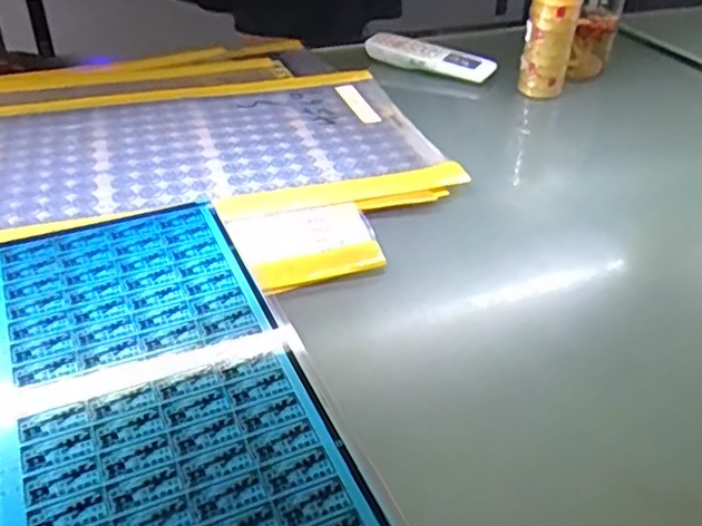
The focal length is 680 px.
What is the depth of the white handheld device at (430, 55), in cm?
85.2
